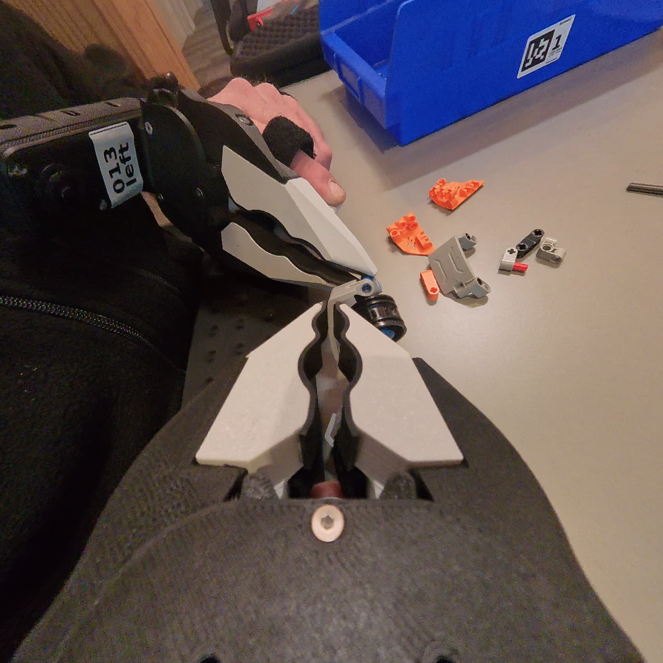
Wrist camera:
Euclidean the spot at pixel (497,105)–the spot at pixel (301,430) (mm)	366
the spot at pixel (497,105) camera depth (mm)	276
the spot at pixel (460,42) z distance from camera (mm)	221
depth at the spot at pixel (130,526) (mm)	52
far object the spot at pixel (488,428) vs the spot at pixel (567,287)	spot at pixel (567,287)
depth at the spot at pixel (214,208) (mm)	173
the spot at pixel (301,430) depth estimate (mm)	70
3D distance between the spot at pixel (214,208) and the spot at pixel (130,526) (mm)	170
